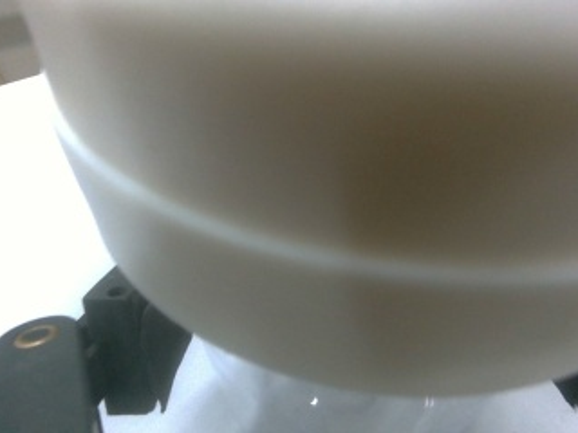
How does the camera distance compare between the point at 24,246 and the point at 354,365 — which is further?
the point at 24,246

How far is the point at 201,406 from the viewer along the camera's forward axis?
0.107 m

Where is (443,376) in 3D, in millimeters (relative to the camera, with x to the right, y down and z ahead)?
(19, 20, 48)

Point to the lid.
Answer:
[363, 201]

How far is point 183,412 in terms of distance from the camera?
106 millimetres

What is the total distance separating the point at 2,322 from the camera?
5.43 inches

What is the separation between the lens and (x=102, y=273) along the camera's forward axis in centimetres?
15.1

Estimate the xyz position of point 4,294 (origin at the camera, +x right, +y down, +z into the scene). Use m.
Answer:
(-0.102, 0.028, 0.146)

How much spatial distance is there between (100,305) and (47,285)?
0.355 ft

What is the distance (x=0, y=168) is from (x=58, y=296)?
0.094 meters

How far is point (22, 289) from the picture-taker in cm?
14.7

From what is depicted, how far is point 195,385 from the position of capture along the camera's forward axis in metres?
0.110

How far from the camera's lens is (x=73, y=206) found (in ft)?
0.583

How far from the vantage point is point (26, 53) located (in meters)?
1.155

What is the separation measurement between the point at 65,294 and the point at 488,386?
0.143m

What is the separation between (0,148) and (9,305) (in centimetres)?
10.8
